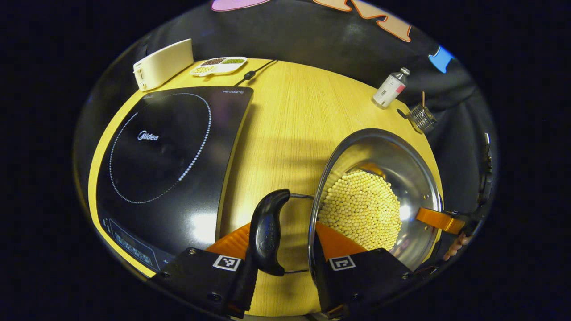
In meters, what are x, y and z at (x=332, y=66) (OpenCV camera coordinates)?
(0.174, -0.404, 0.393)

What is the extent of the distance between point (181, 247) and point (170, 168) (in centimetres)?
9.6

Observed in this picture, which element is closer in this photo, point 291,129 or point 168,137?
point 168,137

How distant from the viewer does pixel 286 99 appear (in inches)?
10.72

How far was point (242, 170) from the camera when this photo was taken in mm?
183

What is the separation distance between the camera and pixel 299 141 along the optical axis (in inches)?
8.79

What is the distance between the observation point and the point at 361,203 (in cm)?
17.2

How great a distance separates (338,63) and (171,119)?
54.3cm

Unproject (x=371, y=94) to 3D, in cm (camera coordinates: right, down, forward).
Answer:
(31.1, -27.9, 39.2)

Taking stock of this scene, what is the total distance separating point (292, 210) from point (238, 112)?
0.159 meters

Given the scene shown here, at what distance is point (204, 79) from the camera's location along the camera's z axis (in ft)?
0.899

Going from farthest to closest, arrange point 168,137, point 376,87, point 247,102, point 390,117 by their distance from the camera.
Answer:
point 376,87 > point 390,117 > point 247,102 > point 168,137

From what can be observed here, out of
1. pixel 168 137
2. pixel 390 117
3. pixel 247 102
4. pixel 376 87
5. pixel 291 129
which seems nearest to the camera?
pixel 168 137

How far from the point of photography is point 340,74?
42.2 centimetres

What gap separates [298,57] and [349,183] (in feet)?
1.632

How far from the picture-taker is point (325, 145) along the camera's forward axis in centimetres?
23.0

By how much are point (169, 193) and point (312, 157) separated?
198mm

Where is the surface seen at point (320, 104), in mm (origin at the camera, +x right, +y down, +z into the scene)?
(77, -148, 287)

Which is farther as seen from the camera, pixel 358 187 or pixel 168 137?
pixel 358 187

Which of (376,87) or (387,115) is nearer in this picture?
(387,115)

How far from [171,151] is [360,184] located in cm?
25.6

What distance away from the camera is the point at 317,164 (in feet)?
0.688

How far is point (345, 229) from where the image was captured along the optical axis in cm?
15.0
